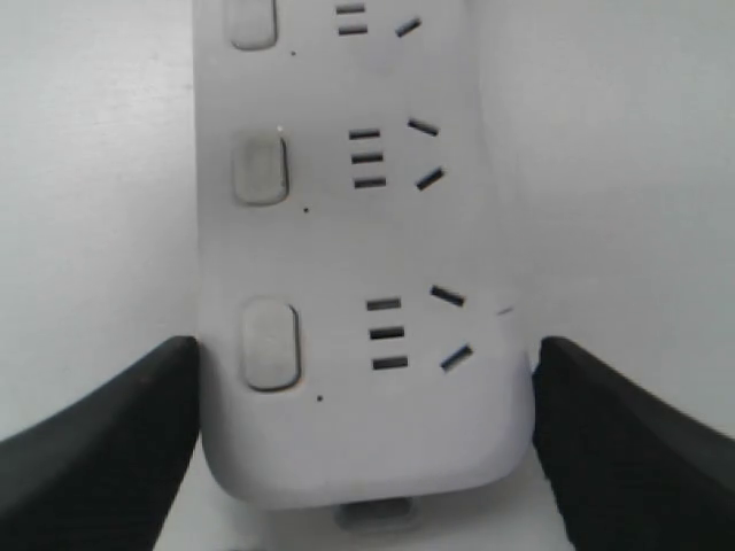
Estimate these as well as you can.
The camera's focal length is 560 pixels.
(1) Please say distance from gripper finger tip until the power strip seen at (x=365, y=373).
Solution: Approx. 0.010 meters.
